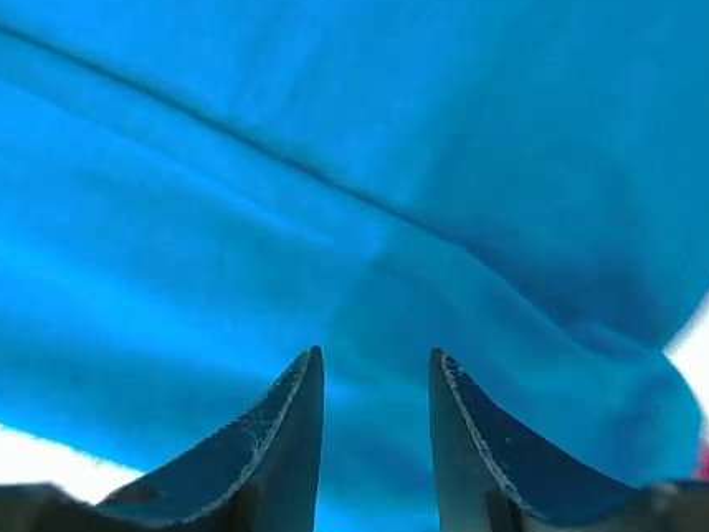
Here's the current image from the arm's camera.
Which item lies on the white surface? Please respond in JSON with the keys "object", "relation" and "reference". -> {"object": "blue cloth", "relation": "on", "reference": "white surface"}
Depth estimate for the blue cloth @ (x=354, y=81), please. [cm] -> 14.7
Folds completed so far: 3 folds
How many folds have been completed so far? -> So far, 3 folds have been completed.
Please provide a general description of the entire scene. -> A creased blue cloth fills most of the view, with bright white areas visible near its edges. Two dark gripper fingers extend into the view from the bottom, and a small patch of red or pink appears at the right edge.
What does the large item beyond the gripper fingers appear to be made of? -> It appears to be made of soft fabric.
